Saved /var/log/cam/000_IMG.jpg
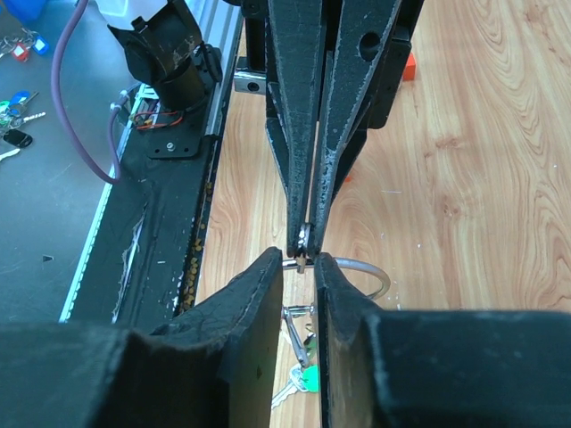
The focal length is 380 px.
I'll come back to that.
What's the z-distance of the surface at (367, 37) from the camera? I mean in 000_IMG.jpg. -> 13 centimeters
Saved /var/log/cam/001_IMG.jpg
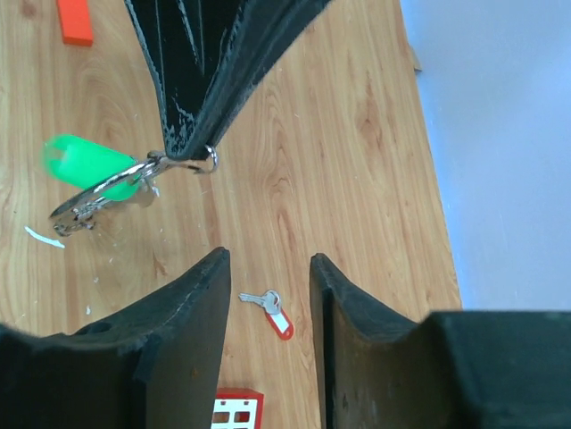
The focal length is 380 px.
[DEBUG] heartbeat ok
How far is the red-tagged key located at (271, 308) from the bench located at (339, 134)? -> 27 centimeters
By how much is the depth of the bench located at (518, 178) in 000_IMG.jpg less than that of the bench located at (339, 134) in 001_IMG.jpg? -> 14 centimeters
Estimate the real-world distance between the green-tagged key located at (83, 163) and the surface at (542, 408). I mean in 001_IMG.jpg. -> 19 centimeters
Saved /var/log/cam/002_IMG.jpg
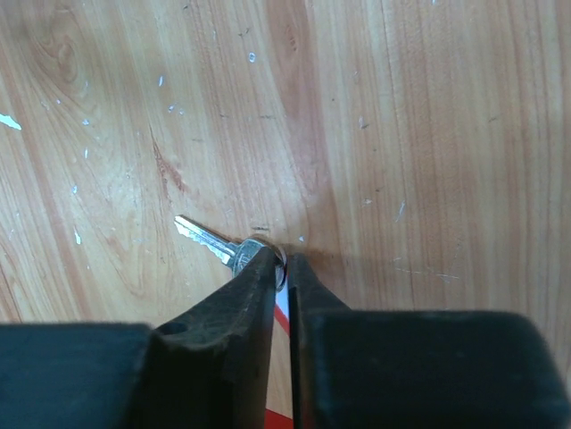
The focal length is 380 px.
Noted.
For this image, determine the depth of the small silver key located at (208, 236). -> 17 centimeters
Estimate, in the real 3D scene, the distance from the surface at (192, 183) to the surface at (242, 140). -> 3 centimeters
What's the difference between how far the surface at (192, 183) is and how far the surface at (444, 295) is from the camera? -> 2 centimeters
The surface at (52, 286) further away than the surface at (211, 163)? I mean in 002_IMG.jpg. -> Yes
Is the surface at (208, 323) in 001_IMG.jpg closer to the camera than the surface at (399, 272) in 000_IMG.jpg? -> Yes
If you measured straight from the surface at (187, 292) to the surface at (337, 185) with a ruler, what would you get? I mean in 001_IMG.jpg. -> 44 centimeters
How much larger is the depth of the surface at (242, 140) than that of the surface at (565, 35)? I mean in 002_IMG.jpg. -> 4 centimeters
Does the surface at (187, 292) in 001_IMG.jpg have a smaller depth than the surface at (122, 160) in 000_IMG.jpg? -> Yes
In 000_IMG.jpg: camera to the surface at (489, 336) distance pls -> 3 centimeters
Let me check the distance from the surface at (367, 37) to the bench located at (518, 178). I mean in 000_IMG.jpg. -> 36 centimeters
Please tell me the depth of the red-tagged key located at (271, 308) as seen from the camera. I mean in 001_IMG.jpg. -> 43 centimeters
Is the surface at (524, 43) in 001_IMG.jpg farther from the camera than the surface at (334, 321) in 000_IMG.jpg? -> Yes
